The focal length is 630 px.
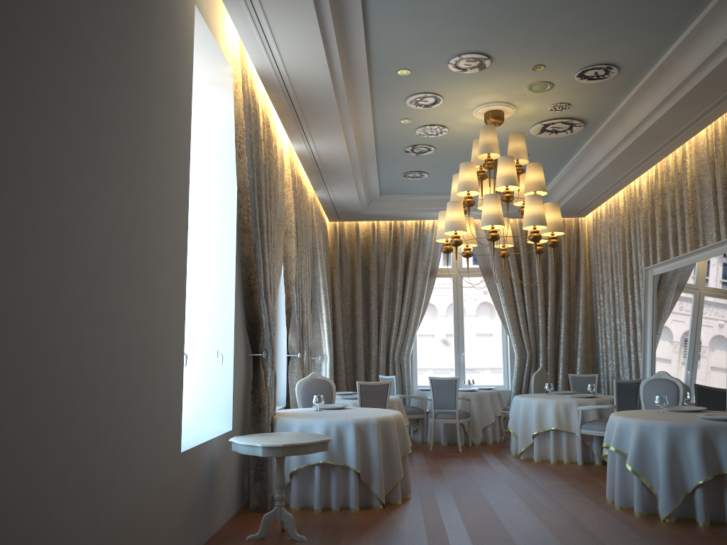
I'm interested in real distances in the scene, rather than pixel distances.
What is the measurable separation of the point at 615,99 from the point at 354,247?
241 inches

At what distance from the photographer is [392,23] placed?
554 centimetres

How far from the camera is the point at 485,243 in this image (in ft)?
40.1

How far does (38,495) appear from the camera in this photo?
2.59m

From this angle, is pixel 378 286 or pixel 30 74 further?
pixel 378 286

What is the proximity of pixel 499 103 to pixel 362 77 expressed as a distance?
1.76m

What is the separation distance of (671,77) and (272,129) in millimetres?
4321

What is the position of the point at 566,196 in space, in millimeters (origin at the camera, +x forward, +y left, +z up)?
(10760, -3476, 1304)

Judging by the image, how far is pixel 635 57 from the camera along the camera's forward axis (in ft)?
20.4

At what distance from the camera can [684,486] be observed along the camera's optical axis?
17.7 feet

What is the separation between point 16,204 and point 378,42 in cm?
417

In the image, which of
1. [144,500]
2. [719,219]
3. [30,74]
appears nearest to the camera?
[30,74]

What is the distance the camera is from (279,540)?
4.89 metres

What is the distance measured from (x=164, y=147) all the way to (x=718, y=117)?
20.2 ft

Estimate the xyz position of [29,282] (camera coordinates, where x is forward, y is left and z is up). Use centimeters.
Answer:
(254, 135, -4)

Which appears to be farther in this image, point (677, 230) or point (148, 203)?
point (677, 230)

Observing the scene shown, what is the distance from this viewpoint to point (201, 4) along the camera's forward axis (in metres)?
4.91

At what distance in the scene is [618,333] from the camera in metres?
10.7

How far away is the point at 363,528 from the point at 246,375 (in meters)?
1.89

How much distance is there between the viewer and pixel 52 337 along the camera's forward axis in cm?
271

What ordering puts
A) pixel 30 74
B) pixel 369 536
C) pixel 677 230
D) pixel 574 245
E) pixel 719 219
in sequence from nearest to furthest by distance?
pixel 30 74 → pixel 369 536 → pixel 719 219 → pixel 677 230 → pixel 574 245

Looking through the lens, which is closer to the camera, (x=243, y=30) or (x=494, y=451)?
(x=243, y=30)

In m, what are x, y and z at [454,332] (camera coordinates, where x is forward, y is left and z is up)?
(12.42, -1.80, -1.18)
